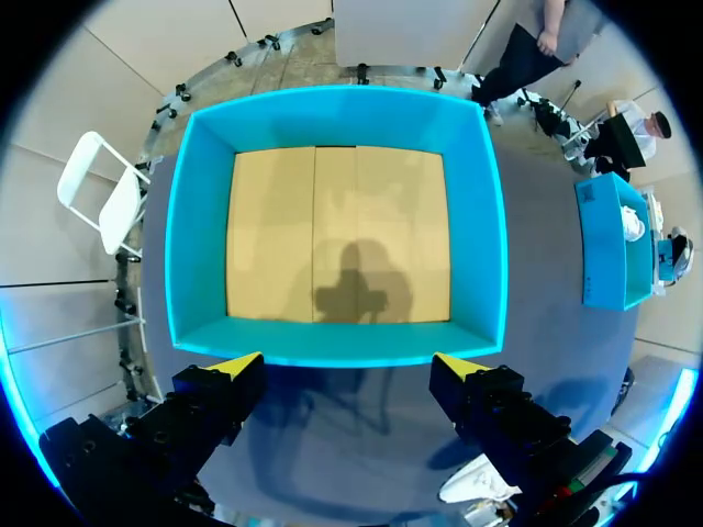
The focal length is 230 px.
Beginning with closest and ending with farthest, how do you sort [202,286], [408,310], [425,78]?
[202,286]
[408,310]
[425,78]

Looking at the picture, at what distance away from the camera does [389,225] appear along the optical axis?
13.32 inches

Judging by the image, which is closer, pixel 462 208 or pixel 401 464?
pixel 462 208

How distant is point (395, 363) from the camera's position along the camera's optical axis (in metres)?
0.204

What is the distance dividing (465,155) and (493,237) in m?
0.127

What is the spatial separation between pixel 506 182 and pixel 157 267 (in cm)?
69.6

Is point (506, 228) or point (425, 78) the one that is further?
point (425, 78)

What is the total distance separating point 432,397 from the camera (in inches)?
13.58

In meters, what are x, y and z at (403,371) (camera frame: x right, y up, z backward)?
(0.088, -0.167, -0.345)

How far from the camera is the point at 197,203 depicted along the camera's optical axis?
0.825 feet

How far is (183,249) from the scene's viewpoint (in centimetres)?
23.0

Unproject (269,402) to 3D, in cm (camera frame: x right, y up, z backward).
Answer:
(-14.1, -23.6, -34.5)

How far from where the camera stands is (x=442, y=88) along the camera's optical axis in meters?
1.149

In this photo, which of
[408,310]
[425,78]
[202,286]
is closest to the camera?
[202,286]

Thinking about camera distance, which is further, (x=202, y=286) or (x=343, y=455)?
(x=343, y=455)

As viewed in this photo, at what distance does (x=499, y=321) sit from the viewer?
205mm

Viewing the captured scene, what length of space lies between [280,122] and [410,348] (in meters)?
0.328

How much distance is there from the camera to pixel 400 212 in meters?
0.338

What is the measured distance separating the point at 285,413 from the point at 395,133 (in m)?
0.493

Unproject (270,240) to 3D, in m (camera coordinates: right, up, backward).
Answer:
(-0.120, 0.043, -0.338)

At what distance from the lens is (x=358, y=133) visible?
0.300m

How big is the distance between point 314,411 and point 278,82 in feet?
5.798

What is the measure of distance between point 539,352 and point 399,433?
0.336m
